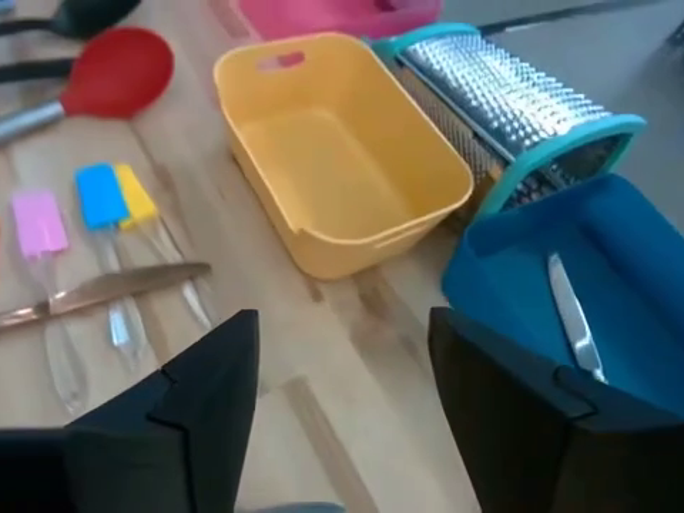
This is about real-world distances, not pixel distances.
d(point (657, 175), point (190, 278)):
215 centimetres.
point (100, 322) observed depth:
31 centimetres.
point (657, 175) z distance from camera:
195 centimetres.
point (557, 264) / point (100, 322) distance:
38 centimetres.
